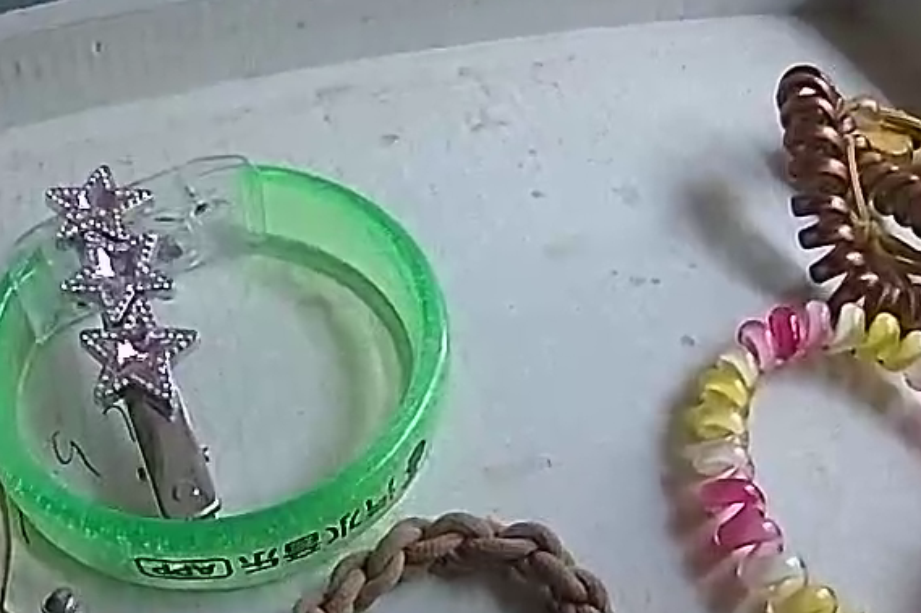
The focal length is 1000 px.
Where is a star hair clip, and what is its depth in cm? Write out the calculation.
Location: (115, 283)
Edge pixels: (93, 360), (191, 330)
Apparent size = sqrt((191 - 93)**2 + (360 - 330)**2) = 102 px
Actual size ~ 1.5 cm
Depth = focal length * actual size / apparent size = 1000 * 1.5 / 102 = 14.7 cm
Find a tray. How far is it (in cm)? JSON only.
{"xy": [546, 86], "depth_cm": 20.5}
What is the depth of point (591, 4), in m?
0.214
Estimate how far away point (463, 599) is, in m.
0.137
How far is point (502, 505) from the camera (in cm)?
14.6
